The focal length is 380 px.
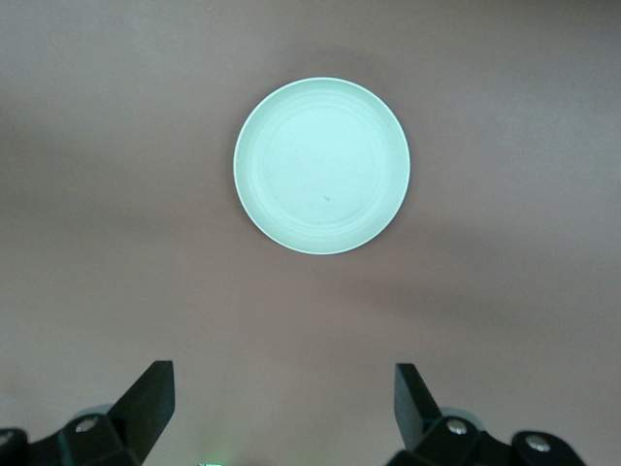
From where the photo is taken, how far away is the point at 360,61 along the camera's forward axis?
1.542ft

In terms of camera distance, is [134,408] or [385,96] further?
[385,96]

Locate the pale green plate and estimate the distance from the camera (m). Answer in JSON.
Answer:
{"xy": [321, 165], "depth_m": 0.500}

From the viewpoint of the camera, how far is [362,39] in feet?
1.519

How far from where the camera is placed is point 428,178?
50.6 cm

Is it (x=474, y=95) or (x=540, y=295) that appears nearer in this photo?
(x=474, y=95)

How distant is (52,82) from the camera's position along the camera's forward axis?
482mm

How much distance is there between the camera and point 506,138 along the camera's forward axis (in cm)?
49.1

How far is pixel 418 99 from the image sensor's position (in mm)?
481

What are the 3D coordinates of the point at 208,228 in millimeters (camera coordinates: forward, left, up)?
(530, 148, 8)

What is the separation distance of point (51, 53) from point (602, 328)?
852mm

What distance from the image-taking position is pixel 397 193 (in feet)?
1.625

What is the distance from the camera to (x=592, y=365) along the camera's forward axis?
57.0 centimetres

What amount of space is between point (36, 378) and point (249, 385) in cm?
34.4

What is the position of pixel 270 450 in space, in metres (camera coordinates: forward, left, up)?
(0.623, 0.071, -0.362)

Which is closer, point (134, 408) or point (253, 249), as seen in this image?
point (134, 408)

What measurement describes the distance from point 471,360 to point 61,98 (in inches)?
27.03

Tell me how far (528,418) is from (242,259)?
0.519 meters
